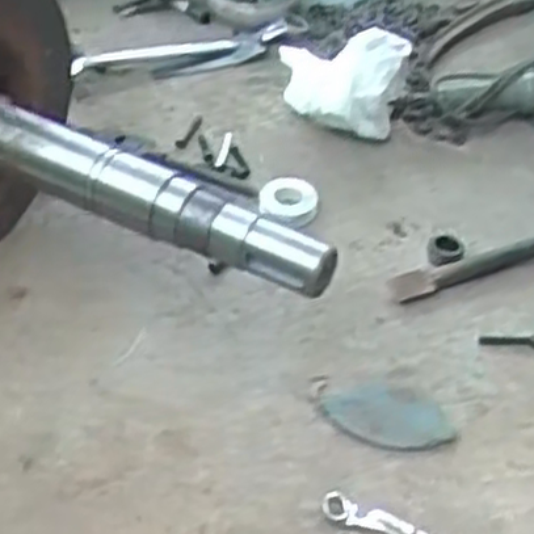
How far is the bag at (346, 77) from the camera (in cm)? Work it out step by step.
Opposite edges: (278, 49), (412, 49)
Actual size ≈ 16.0 cm
Size in pixels = 412 - 278 = 134 px
Focal length ≈ 980 px
Depth = focal length * actual size / size in pixels = 980 * 16.0 / 134 = 117.0 cm
